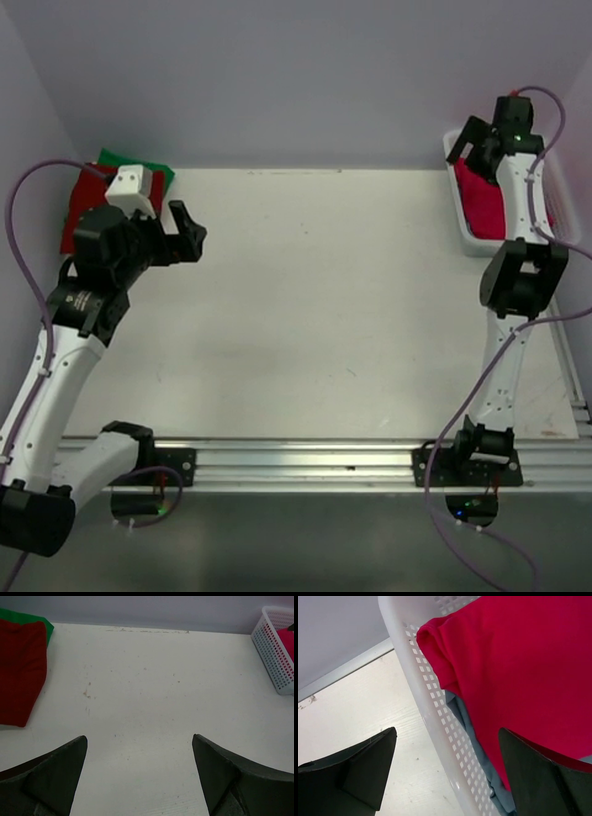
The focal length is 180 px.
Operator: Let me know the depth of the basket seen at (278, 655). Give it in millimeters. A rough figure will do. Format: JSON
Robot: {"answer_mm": 592}
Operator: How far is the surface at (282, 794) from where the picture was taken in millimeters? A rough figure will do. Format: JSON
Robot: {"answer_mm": 52}
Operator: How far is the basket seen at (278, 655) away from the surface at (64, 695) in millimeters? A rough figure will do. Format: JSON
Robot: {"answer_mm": 673}
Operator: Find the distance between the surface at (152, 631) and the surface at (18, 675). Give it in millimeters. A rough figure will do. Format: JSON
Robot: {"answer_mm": 405}
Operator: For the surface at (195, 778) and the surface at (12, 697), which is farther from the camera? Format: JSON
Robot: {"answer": "surface at (195, 778)"}
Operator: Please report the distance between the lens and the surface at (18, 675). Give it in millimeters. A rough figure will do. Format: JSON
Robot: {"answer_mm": 382}
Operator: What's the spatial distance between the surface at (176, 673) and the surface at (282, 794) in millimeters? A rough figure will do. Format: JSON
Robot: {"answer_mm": 517}
